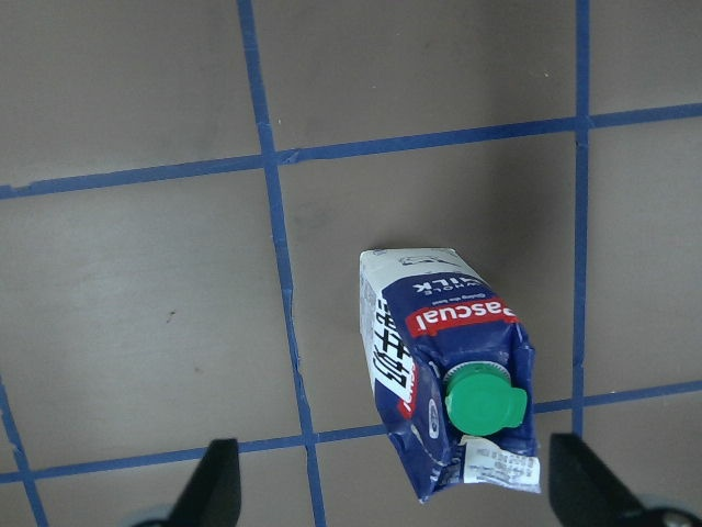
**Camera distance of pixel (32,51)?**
347 mm or so.

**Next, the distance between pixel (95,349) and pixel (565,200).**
roughly 391 mm

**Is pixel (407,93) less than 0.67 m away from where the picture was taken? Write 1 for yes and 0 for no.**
1

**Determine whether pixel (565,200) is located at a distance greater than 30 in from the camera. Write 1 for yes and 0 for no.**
0

